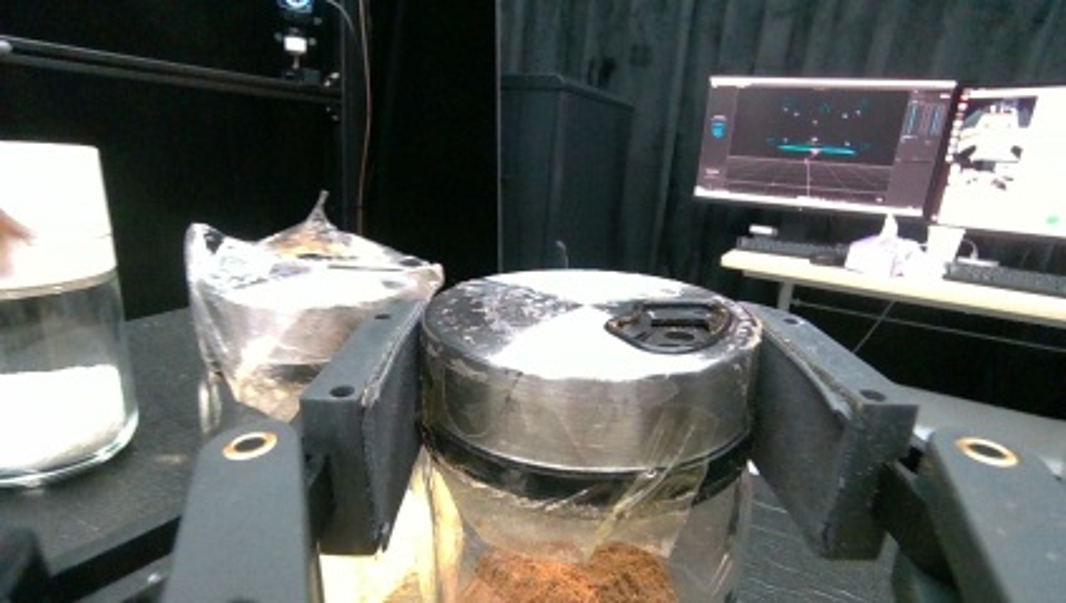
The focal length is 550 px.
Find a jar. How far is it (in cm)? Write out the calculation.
Pixel: (69, 403)
Edges: (69, 146), (69, 473)
Span in the image = 473 − 146 = 327 px
Physical span ≈ 12.7 cm
Depth = focal length × physical span / span in the image = 550 × 12.7 / 327 = 21.4 cm
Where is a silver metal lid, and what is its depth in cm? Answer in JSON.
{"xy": [589, 365], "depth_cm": 6.2}
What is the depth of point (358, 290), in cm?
11.8
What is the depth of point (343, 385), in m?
0.068
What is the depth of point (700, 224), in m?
1.955
